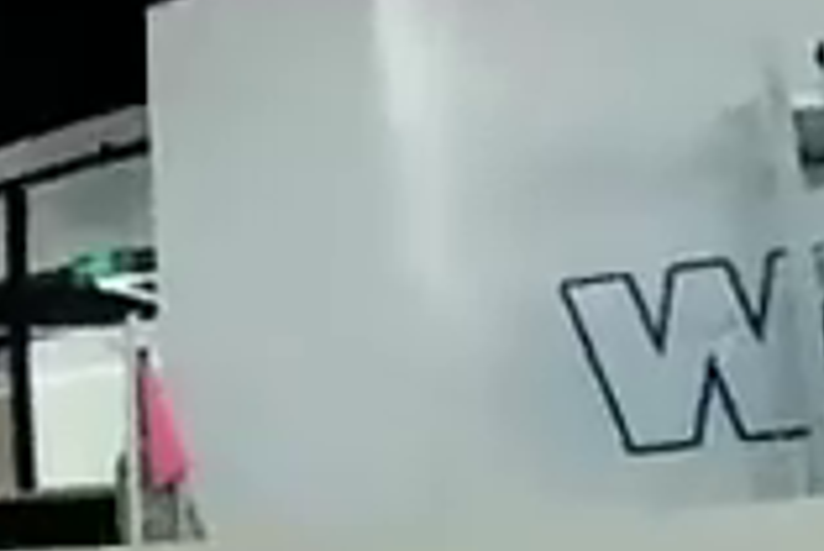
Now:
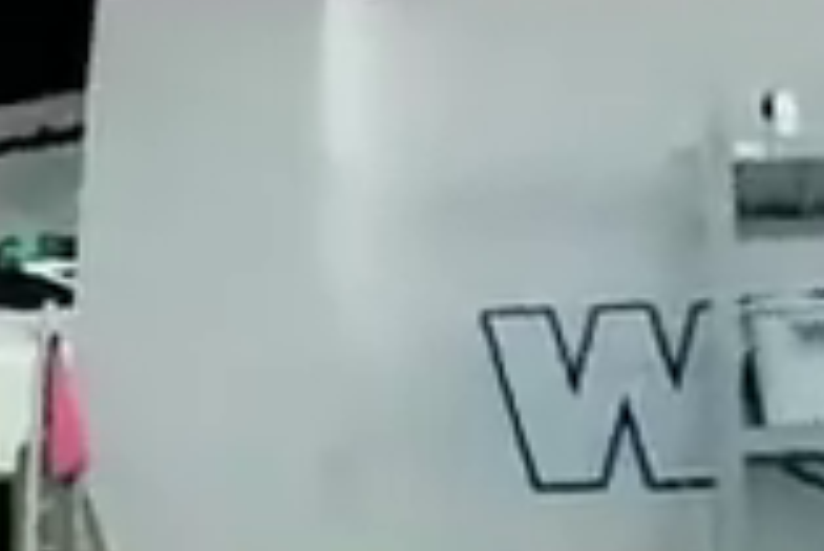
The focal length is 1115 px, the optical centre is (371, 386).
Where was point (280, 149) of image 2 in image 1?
[347, 143]
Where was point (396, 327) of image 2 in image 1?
[479, 307]
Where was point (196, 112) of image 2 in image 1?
[261, 114]
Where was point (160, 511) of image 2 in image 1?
[263, 507]
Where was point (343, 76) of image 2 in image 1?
[402, 65]
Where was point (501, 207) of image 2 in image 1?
[570, 179]
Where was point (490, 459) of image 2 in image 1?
[583, 427]
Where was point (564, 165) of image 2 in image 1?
[627, 131]
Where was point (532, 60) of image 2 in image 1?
[585, 31]
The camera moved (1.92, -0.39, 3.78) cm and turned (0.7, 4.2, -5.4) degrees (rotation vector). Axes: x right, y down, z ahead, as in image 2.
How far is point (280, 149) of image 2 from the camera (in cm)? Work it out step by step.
In image 1: (347, 143)
Lens distortion: small
Corrected for the turn = (347, 143) rotated by (-0.7, -4.2, 5.4) degrees = (288, 151)
Disparity in x = 288 − 280 = 8 px, too small to triangulate
Estimated depth ≈ 278.4 cm
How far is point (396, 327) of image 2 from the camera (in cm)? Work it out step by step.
In image 1: (479, 307)
Lens distortion: small
Corrected for the turn = (479, 307) rotated by (-0.7, -4.2, 5.4) degrees = (403, 328)
Disparity in x = 403 − 396 = 7 px, too small to triangulate
Estimated depth ≈ 288.3 cm
